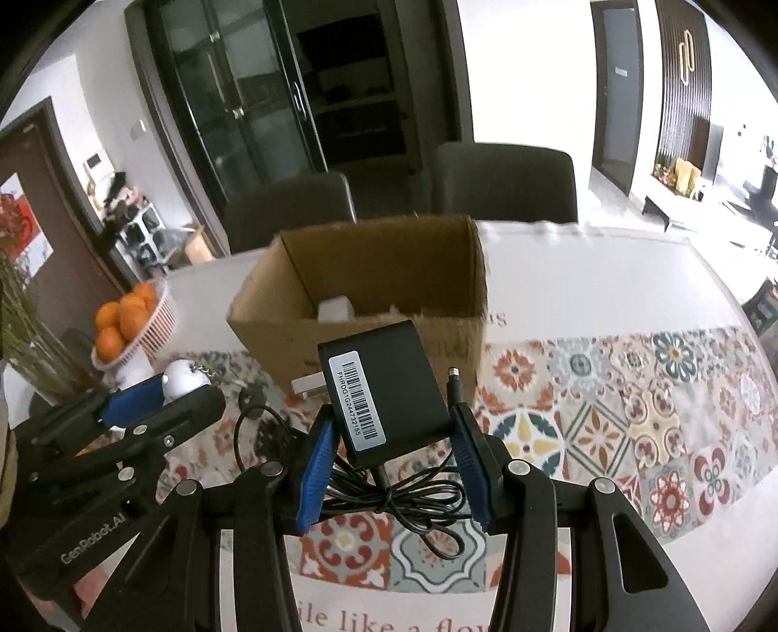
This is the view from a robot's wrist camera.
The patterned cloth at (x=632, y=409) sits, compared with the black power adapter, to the right in the photo.
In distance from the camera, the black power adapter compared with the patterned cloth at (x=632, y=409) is closer.
